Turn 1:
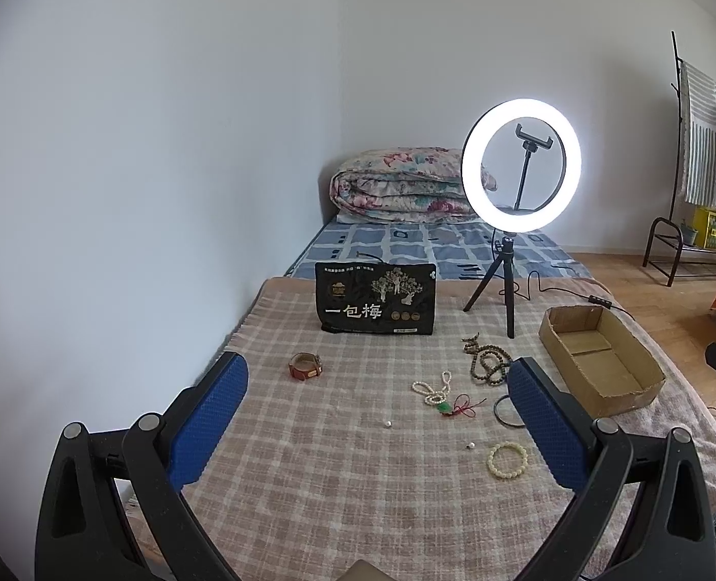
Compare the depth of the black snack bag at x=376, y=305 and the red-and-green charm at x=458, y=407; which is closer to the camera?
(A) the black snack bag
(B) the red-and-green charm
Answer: B
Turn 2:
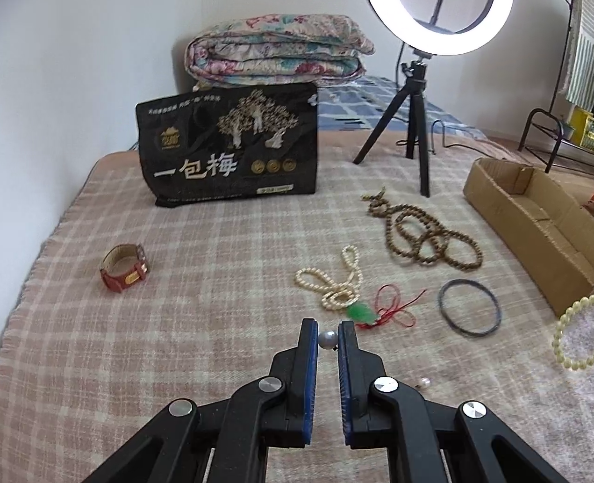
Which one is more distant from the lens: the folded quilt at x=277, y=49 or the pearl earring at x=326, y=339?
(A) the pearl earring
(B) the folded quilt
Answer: B
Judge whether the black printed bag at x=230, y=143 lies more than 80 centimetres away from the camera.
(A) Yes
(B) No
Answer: B
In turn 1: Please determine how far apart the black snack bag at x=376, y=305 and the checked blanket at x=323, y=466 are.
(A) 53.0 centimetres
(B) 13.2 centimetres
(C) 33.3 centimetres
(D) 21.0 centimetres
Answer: C
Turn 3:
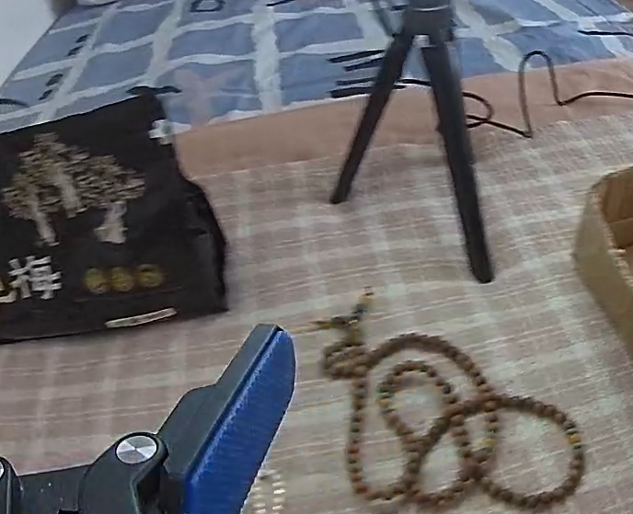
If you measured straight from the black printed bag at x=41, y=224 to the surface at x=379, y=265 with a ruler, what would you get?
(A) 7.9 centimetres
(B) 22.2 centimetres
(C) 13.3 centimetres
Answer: B
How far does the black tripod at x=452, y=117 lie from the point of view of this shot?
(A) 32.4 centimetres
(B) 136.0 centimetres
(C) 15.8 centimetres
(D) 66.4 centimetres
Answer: A
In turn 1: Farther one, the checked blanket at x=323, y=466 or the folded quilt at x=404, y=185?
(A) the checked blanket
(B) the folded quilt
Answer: B
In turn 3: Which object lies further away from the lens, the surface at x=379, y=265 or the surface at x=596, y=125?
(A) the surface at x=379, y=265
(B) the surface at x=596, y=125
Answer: B
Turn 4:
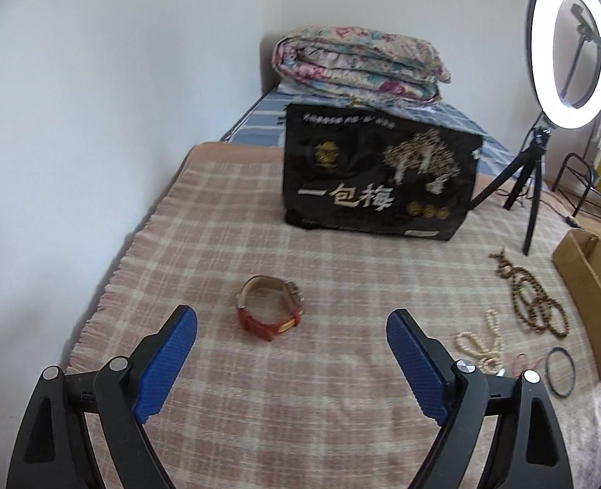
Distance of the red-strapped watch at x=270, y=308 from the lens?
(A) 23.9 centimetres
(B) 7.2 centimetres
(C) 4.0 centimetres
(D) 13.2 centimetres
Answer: A
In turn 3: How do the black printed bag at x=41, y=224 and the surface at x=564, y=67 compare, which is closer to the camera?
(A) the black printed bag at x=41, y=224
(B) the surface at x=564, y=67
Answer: A
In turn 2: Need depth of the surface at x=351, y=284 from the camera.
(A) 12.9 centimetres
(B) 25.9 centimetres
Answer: B
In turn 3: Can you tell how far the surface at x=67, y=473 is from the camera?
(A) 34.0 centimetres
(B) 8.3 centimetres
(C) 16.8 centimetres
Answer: B
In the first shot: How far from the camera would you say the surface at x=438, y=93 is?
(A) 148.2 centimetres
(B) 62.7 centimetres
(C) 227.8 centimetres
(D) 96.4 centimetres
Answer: A
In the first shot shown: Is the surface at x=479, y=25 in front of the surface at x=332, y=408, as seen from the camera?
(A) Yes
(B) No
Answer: B
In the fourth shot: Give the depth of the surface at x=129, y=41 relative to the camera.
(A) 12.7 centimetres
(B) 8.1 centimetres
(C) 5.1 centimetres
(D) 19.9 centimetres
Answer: D
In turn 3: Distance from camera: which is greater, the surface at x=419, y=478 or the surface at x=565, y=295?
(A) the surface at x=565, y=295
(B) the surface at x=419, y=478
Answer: A
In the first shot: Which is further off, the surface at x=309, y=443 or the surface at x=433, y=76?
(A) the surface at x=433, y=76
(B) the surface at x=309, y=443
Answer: A
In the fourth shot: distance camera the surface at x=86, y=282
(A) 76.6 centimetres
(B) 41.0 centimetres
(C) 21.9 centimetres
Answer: C
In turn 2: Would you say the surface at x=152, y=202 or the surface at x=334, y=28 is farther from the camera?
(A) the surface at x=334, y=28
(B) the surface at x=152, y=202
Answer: A
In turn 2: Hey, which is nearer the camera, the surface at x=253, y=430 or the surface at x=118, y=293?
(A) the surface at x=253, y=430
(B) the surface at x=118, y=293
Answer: A
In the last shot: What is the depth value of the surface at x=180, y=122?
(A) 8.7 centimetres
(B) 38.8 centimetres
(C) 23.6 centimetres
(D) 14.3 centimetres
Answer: B
